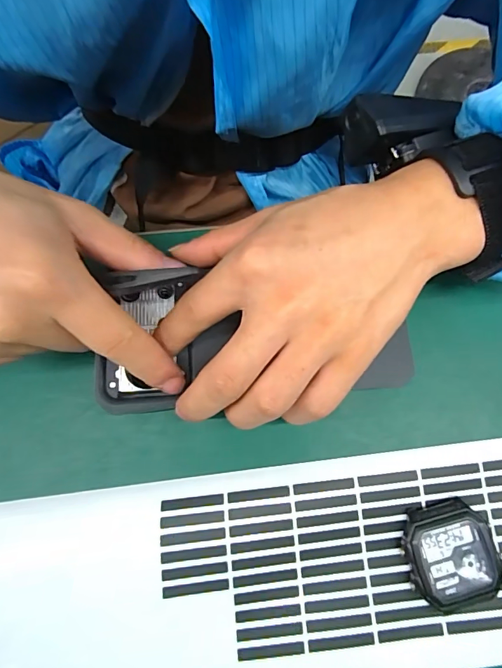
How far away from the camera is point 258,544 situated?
0.200 meters

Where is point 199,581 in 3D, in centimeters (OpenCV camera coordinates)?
(-2.3, 11.3, 19.8)

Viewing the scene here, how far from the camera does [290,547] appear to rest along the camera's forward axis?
199 mm

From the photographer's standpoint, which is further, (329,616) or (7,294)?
(329,616)

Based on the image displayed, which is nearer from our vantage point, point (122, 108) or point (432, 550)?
point (432, 550)

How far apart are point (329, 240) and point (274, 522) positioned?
0.134 metres

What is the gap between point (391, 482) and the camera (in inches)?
7.97

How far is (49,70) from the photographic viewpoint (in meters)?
0.220

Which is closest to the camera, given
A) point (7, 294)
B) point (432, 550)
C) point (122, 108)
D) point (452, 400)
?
point (7, 294)

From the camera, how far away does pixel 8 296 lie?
0.156 meters

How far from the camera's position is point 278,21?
7.67 inches

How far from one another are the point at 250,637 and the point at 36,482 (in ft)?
0.414

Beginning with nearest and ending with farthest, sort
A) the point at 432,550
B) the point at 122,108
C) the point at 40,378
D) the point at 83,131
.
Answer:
the point at 432,550
the point at 40,378
the point at 122,108
the point at 83,131

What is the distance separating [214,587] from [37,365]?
0.146 meters

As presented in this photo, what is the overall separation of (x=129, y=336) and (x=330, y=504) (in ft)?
0.404

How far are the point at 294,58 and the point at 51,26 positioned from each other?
0.387 feet

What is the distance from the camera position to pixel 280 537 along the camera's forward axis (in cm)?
20.0

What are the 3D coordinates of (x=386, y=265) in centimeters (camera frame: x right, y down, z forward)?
(5.9, -2.9, 17.2)

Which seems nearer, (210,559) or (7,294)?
(7,294)

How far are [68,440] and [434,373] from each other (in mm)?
195

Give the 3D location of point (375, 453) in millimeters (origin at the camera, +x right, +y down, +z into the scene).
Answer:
(63, 59, 205)

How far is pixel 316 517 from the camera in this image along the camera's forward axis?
20.1cm

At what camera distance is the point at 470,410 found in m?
0.210
